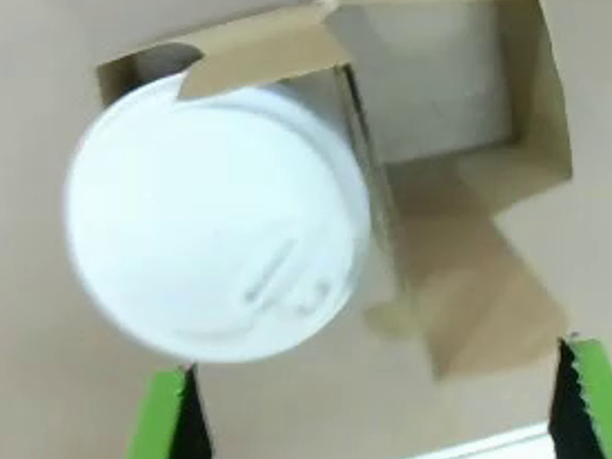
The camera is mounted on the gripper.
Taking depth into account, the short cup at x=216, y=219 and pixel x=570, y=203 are 0.252 m apart.
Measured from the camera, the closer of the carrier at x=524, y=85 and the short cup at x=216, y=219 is the short cup.
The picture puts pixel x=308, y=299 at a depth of 0.231 m.
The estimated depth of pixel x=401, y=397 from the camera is 0.443 m.
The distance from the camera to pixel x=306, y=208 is 0.223 m.
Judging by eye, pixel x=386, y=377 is 0.439 m from the camera.
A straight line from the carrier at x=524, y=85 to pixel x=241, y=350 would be 0.220 m long.
